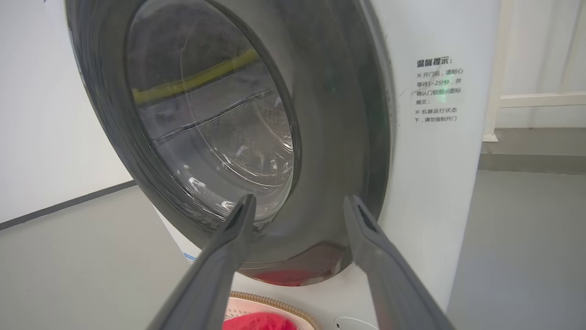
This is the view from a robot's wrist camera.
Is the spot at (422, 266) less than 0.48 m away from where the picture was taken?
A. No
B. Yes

B. Yes

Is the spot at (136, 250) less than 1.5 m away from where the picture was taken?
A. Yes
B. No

A. Yes

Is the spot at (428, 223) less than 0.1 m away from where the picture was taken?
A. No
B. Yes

A. No

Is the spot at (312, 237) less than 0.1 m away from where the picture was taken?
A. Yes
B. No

B. No

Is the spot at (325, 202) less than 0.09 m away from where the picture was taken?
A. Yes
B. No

B. No

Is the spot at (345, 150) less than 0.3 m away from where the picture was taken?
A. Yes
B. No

A. Yes

